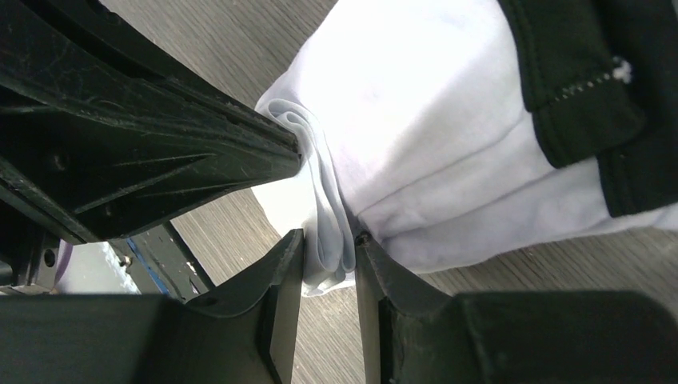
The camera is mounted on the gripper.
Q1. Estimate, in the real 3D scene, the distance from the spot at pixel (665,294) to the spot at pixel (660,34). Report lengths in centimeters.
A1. 7.1

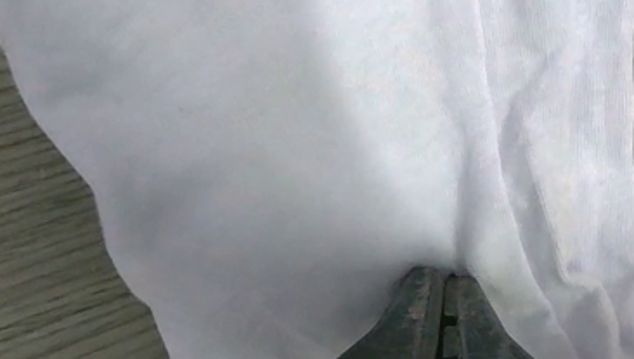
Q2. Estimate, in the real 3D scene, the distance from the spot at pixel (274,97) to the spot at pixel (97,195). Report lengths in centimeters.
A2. 3.2

